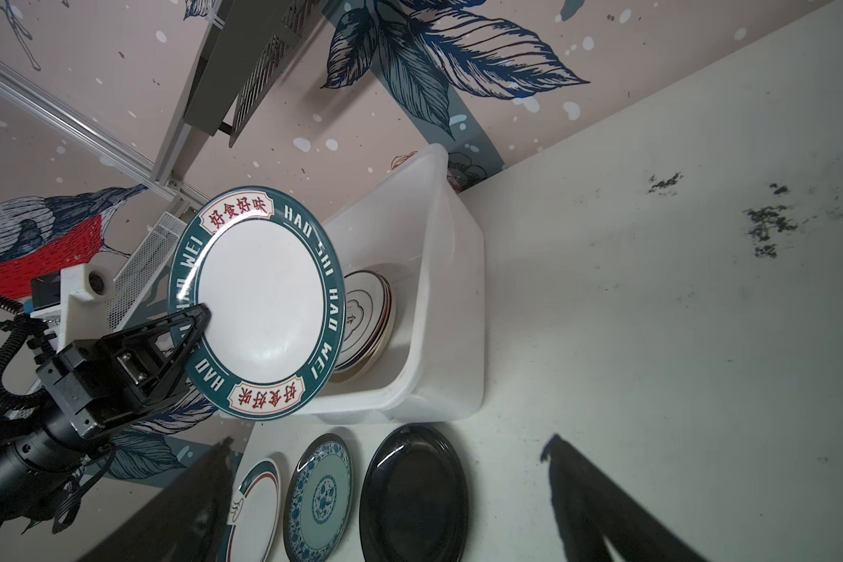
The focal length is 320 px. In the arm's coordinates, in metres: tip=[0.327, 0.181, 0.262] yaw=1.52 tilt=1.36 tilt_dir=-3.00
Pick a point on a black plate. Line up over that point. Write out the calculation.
Black plate: at (413, 504)
Going straight down, the gripper lands at: (634, 554)
Gap right in the image ≈ -0.192 m
Gap up in the image ≈ 0.058 m
Image right, in the arm's axes = (cos(yaw), sin(yaw)) = (cos(1.52), sin(1.52)) = (0.051, 0.999)
Image up, in the arm's axes = (-sin(yaw), cos(yaw)) = (-0.999, 0.051)
Move = gap right × image right + gap up × image up = -0.192 × (0.051, 0.999) + 0.058 × (-0.999, 0.051) = (-0.068, -0.189) m
Goal = tip + move = (0.327, 0.181) + (-0.068, -0.189) = (0.259, -0.008) m
Length of the move = √((-0.068)² + (-0.189)²) = 0.201 m
Lined up to begin with (within 0.02 m)? 0.201 ≥ 0.02, so no
